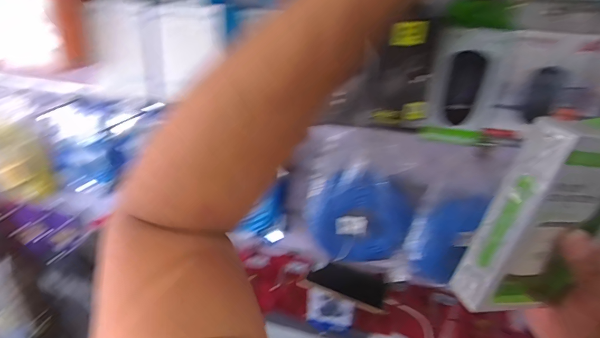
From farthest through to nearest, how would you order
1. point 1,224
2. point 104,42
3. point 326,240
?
point 1,224, point 326,240, point 104,42

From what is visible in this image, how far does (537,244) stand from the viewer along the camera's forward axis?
0.914ft

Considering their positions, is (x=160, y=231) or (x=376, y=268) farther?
(x=376, y=268)

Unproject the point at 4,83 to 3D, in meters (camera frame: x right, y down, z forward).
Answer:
(-0.616, -0.178, 0.730)

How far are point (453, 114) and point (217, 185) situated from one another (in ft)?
1.346

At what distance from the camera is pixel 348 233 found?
602 millimetres

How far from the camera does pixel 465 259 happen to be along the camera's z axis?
12.14 inches

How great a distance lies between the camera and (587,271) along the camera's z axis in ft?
0.872

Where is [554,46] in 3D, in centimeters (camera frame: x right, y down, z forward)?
(30.4, -14.6, 41.9)

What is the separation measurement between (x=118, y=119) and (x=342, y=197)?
475 mm

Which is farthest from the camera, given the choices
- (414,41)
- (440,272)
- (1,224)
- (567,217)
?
(1,224)

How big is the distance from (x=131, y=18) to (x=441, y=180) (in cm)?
50.2

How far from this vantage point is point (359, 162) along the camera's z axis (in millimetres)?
579

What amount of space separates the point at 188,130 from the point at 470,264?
0.847 ft

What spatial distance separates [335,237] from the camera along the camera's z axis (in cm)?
63.4

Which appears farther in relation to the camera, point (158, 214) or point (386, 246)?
point (386, 246)

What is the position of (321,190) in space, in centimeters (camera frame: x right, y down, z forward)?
(3.8, 3.7, 61.2)

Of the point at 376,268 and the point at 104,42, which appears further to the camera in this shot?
the point at 376,268

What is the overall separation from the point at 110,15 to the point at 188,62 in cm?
11.1

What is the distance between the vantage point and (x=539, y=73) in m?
0.437

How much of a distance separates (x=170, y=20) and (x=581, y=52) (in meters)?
0.512

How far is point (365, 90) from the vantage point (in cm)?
47.0

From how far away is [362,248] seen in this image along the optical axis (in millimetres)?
619
